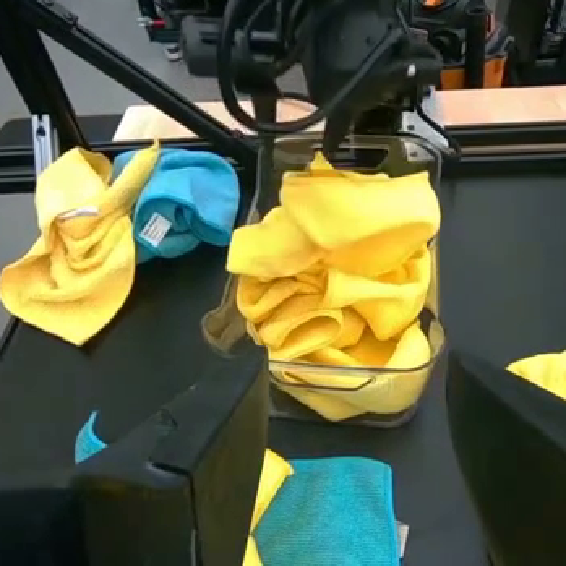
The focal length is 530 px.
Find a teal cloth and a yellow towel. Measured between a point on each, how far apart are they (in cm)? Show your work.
Teal cloth: pixel (330, 519), depth ~ 37.1 cm
Yellow towel: pixel (62, 289), depth ~ 50.5 cm
Gap across the image ~ 30.1 cm
Depth gap = 50.5 - 37.1 = 13.4 cm
Straight-line distance = sqrt(gap across the image**2 + depth gap**2) = sqrt(30.1**2 + 13.4**2) = 32.9 cm
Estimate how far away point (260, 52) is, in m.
0.336
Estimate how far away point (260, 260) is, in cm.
36.9
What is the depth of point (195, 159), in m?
0.578
